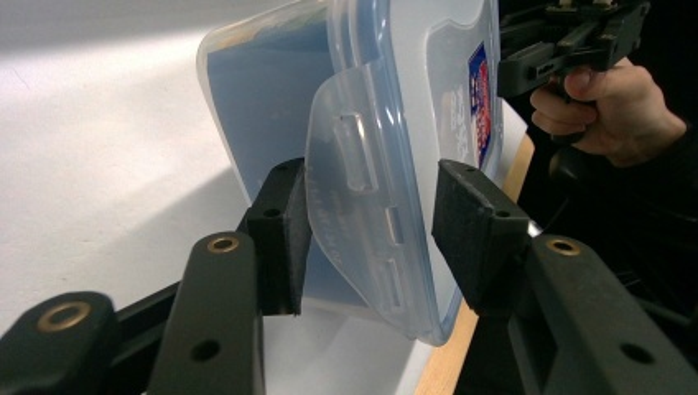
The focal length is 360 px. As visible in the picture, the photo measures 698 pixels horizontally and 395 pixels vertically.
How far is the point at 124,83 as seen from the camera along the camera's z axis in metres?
0.171

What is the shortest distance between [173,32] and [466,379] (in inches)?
10.36

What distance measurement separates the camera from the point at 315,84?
107 mm

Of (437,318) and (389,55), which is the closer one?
(389,55)

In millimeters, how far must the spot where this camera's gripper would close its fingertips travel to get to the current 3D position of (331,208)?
17

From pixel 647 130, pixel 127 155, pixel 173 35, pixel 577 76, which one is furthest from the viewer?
pixel 647 130

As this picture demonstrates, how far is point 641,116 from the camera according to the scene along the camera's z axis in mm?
248

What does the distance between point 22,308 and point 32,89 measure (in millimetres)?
92

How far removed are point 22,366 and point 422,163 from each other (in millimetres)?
113

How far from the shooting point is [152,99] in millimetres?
175

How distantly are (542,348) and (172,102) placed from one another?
187mm

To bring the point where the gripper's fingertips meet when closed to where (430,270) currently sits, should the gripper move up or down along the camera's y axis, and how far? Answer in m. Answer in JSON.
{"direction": "down", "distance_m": 0.023}

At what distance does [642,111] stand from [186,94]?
29.4 cm

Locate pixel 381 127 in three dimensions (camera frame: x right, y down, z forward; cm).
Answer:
(0.8, -1.9, 9.5)

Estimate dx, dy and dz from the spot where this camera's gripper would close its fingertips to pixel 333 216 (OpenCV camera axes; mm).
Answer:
(-15, 4, 9)

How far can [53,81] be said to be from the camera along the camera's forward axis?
15.2 cm

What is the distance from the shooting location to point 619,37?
212mm

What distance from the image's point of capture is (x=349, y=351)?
0.160 meters

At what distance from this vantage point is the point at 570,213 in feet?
1.359

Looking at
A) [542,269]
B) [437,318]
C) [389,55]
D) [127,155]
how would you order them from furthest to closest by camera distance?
1. [127,155]
2. [437,318]
3. [389,55]
4. [542,269]

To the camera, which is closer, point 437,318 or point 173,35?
point 437,318

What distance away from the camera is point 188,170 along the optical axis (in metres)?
0.165

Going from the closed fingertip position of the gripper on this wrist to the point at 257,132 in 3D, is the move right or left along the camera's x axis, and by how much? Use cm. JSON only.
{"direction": "left", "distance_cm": 4.4}

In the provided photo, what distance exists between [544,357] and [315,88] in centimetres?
8.9

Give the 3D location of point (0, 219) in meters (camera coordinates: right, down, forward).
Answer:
(-0.114, 0.007, 0.116)

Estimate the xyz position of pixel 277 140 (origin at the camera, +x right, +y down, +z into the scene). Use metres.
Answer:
(-0.026, -0.021, 0.131)

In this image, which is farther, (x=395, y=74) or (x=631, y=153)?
(x=631, y=153)
